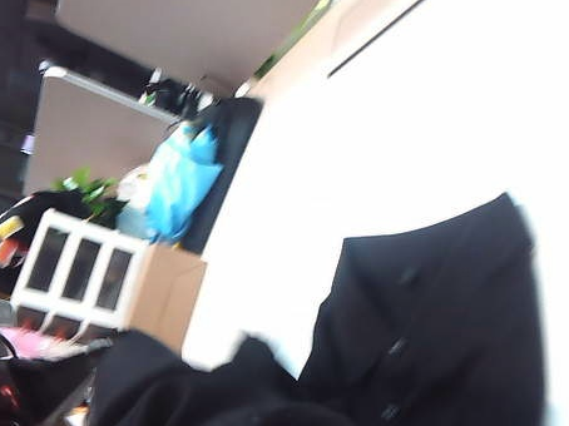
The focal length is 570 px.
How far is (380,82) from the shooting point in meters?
0.601

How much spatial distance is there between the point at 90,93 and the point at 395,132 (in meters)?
0.912

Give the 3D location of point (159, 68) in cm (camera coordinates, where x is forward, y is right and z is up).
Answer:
(105.4, -22.6, 26.2)

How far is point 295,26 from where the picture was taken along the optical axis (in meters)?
0.863

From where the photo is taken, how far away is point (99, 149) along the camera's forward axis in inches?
59.86

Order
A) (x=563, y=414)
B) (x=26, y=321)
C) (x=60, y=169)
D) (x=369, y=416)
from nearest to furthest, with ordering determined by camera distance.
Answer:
(x=563, y=414), (x=369, y=416), (x=26, y=321), (x=60, y=169)

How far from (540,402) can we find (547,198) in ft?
0.395

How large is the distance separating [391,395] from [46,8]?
125.4cm

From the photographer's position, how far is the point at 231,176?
0.961 meters

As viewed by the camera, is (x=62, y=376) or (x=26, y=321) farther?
(x=26, y=321)

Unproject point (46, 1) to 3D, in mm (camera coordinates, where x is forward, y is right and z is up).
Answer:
(1298, -524, 466)

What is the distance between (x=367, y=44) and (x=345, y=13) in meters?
0.126

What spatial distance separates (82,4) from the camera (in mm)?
911

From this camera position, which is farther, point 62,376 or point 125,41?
point 125,41

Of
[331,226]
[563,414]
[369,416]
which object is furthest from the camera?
[331,226]

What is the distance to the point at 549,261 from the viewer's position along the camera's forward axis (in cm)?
31.8

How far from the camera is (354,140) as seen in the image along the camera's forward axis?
23.83 inches

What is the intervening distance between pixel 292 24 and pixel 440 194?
51.4 cm

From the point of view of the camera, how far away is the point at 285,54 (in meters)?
0.949

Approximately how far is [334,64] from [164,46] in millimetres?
371

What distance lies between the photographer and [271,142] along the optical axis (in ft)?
2.809

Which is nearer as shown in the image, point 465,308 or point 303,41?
point 465,308

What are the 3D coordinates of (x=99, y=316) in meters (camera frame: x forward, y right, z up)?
(0.873, -0.282, -0.158)
